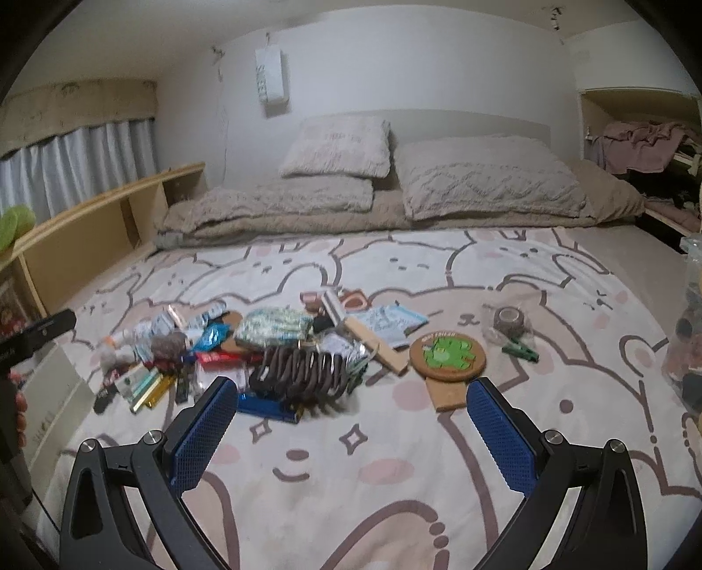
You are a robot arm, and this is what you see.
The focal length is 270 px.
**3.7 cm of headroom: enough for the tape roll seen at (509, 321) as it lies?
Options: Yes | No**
Yes

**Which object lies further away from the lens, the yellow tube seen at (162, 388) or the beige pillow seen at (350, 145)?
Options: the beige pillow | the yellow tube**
the beige pillow

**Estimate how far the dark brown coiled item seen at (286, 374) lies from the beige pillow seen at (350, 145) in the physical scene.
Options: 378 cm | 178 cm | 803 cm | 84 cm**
84 cm

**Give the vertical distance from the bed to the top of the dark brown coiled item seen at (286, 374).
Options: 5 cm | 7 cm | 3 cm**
5 cm

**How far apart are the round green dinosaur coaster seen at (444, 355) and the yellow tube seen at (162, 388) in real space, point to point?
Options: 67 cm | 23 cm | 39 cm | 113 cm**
39 cm

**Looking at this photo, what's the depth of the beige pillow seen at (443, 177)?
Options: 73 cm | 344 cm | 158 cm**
73 cm

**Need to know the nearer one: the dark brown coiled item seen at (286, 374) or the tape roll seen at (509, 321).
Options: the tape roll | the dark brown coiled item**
the dark brown coiled item

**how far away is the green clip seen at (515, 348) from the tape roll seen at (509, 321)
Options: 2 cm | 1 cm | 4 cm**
4 cm

